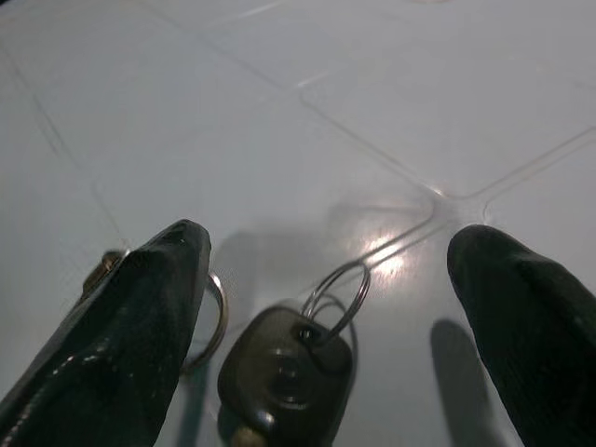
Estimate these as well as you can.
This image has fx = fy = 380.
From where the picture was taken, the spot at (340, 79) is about 20.6 centimetres away.
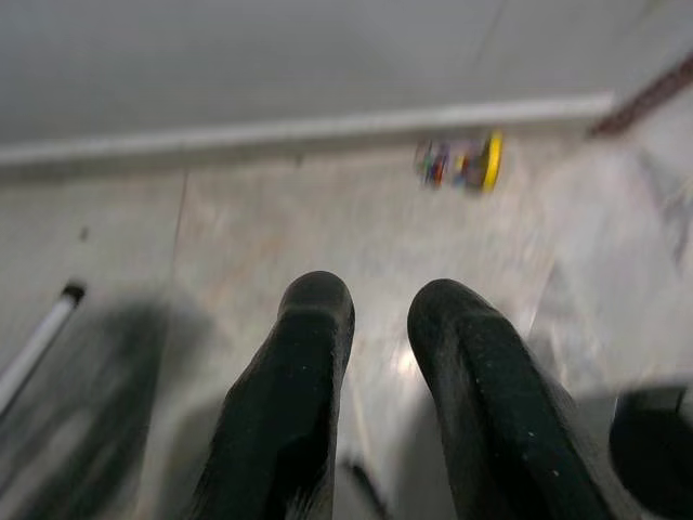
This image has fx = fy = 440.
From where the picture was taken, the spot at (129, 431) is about 60.7 centimetres away.
